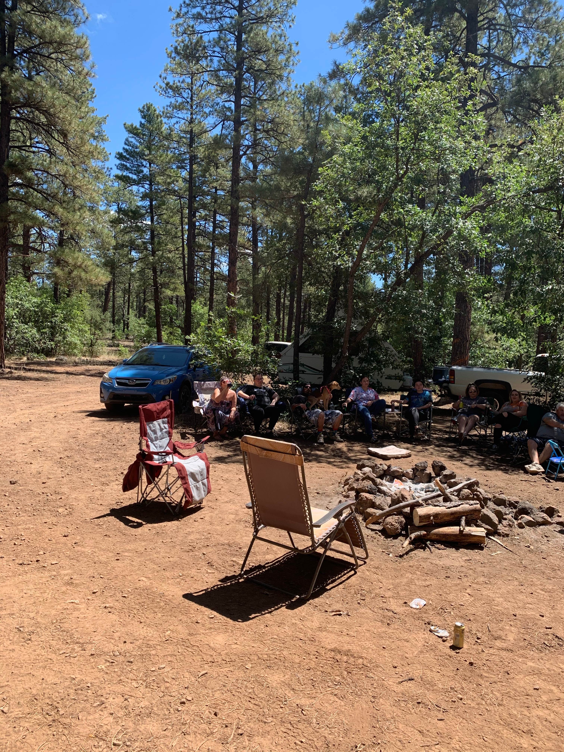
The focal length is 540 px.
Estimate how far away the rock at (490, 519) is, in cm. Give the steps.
Edges: (480, 513), (498, 526)
True size: about 20.5 cm
Size in the image = sqrt((498 - 480)^2 + (526 - 513)^2) = 22 px
Depth = focal length * true size / size in the image = 540 * 20.5 / 22 = 503.2 cm
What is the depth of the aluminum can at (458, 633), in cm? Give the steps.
Edges: (459, 621), (457, 648)
True size: about 15.5 cm
Size in the image = sqrt((459 - 457)^2 + (648 - 621)^2) = 27 px
Depth = focal length * true size / size in the image = 540 * 15.5 / 27 = 310.0 cm
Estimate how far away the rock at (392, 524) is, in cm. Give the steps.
Edges: (382, 524), (405, 524)
True size: about 20.5 cm
Size in the image = 405 - 382 = 23 px
Depth = focal length * true size / size in the image = 540 * 20.5 / 23 = 481.3 cm
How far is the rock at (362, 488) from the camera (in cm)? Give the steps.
Edges: (347, 487), (377, 488)
True size: about 30.7 cm
Size in the image = sqrt((377 - 347)^2 + (488 - 487)^2) = 30 px
Depth = focal length * true size / size in the image = 540 * 30.7 / 30 = 552.6 cm
